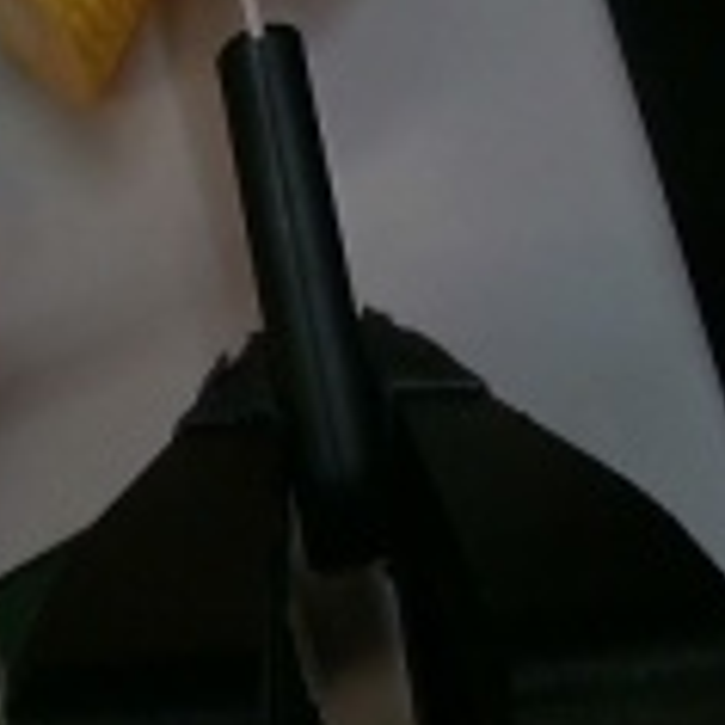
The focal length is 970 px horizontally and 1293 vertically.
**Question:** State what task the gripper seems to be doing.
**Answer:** holding a dark rod-like handle

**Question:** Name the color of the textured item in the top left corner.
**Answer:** yellow-orange

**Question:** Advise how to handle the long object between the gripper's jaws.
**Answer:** keep a firm, steady grip on it

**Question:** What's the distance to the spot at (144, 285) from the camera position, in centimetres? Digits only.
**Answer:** 18.3

